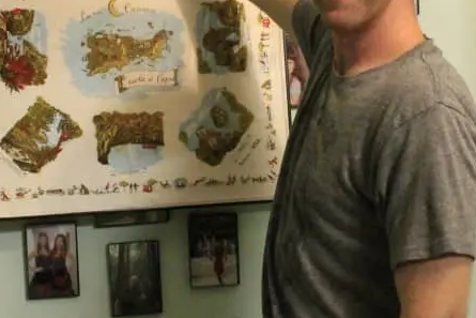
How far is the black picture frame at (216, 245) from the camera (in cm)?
178.6
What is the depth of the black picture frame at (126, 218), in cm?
176.0
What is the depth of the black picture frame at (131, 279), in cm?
175.9
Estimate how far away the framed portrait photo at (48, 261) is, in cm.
173.1
